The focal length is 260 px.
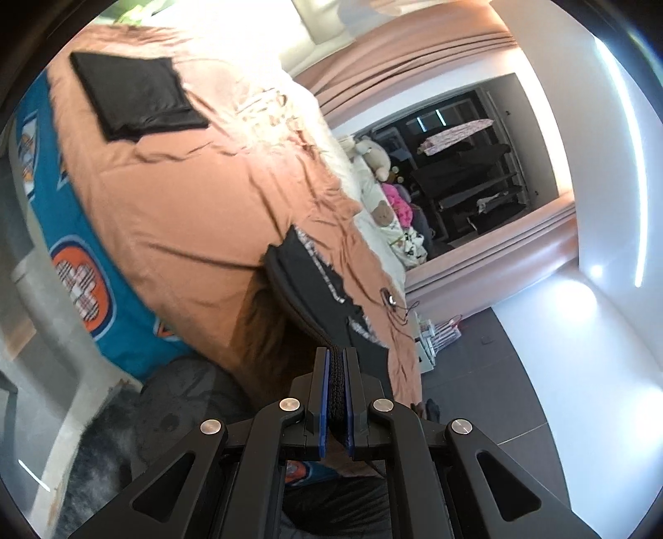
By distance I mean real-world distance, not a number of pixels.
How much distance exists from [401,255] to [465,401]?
1.26m

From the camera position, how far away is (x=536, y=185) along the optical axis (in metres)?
1.76

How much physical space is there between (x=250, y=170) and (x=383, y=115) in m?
1.37

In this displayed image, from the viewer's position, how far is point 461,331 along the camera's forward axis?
2.08 metres

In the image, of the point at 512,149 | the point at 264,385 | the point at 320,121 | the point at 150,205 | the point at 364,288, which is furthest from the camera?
the point at 512,149

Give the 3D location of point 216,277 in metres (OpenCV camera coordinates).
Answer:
(-0.156, -0.011, 0.321)

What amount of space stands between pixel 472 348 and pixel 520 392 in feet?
2.04

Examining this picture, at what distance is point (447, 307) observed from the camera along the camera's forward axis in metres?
2.04

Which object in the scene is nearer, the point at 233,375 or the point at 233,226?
the point at 233,375

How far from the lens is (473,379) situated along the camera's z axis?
1.65 m

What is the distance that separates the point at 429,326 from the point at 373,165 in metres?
1.28

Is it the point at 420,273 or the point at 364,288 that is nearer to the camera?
the point at 364,288

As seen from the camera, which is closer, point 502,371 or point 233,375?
point 233,375

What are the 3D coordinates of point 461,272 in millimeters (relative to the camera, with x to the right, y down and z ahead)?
(1041, -108, 1870)

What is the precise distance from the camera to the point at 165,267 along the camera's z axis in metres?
0.25

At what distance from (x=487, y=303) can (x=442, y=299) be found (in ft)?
1.57

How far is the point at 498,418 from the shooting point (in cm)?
128.0

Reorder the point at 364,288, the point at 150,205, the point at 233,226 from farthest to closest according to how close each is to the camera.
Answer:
the point at 364,288
the point at 233,226
the point at 150,205

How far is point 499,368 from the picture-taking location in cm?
156.4

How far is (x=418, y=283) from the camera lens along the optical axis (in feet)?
6.41

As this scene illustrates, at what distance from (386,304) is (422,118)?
2.18 metres

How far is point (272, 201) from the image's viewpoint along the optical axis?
59.1 centimetres

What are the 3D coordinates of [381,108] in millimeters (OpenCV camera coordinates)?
(334, -1210, 1411)
